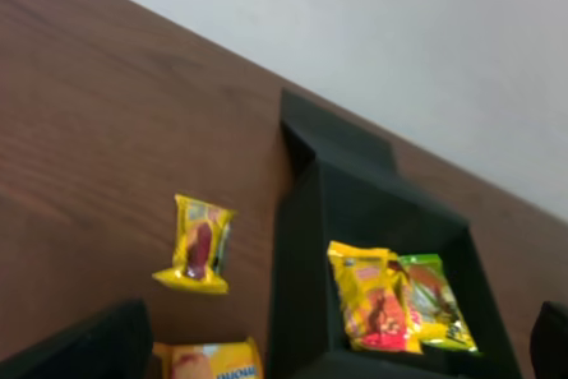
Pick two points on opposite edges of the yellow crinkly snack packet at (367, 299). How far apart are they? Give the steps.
Real size ≈ 4.7 cm
Edges: (341, 307), (393, 292)
Size in the image = √((393 − 341)² + (307 − 292)²) = 54 px
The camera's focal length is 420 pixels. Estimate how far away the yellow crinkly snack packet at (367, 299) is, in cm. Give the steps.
Depth = focal length × real size / size in the image = 420 × 4.7 / 54 = 36.6 cm
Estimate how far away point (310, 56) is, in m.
0.651
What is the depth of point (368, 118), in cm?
73.5
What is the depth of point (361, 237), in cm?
45.9
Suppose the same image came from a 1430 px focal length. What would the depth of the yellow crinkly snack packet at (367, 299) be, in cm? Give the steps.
Depth = focal length × real size / size in the image = 1430 × 4.7 / 54 = 124.5 cm
